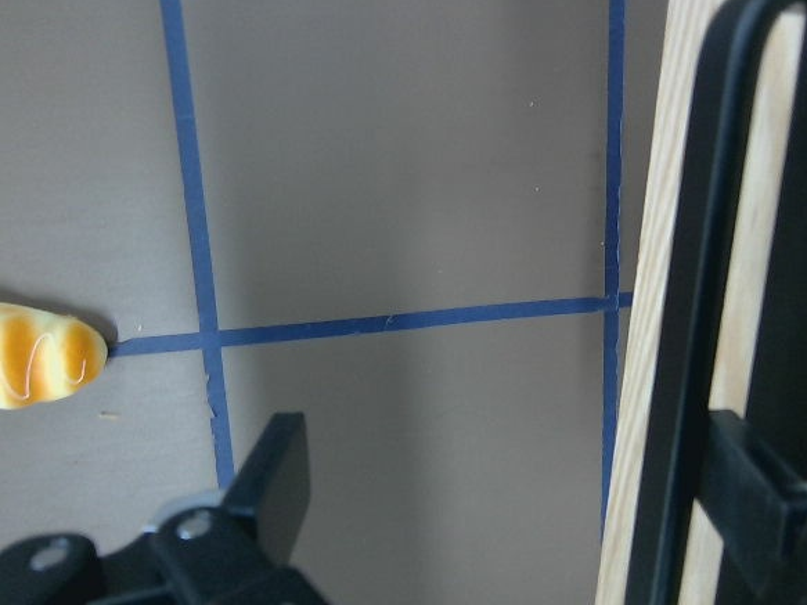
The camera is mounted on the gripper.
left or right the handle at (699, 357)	Right.
